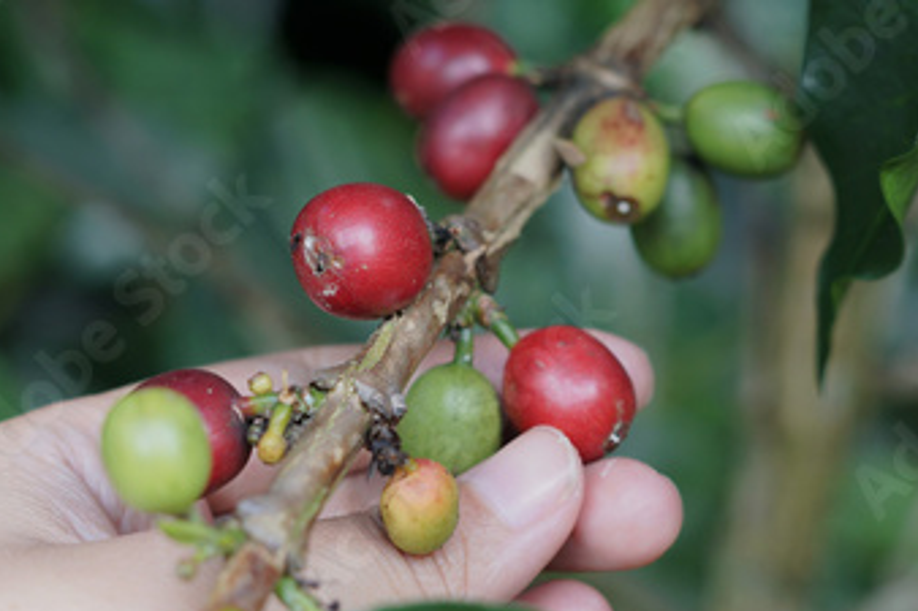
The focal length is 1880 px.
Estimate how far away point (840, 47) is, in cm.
21.4
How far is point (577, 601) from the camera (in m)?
0.256
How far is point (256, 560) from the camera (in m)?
0.179
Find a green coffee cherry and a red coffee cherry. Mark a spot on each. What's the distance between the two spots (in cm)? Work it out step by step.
Green coffee cherry: at (620, 161), depth ≈ 22.6 cm
Red coffee cherry: at (362, 251), depth ≈ 20.5 cm
Difference across the image ≈ 3.2 cm
Depth difference = 22.6 - 20.5 = 2.1 cm
Straight-line distance = √(difference across the image² + depth difference²) = √(3.2² + 2.1²) = 3.8 cm
